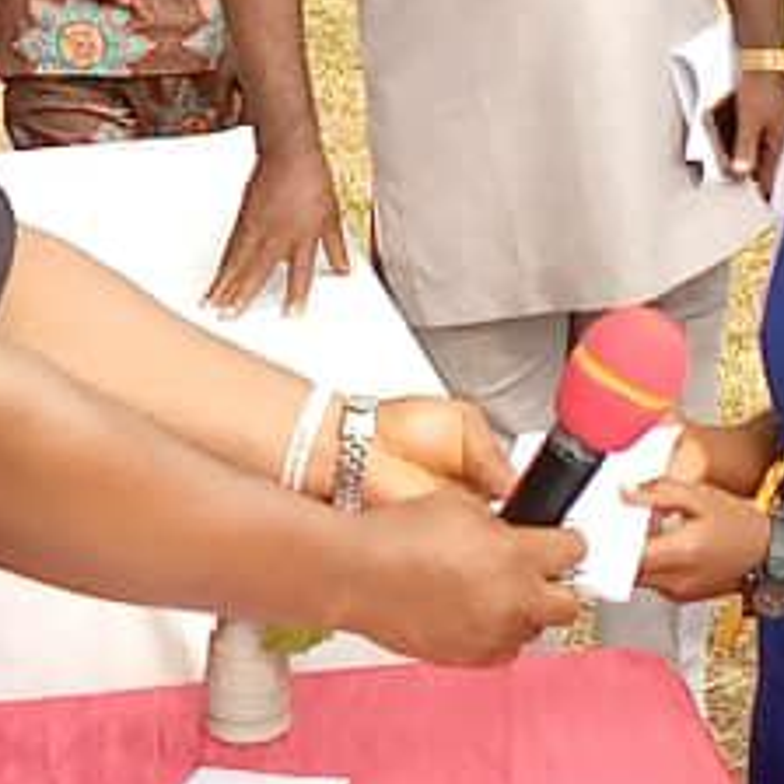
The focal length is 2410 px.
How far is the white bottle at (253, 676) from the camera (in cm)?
194.2
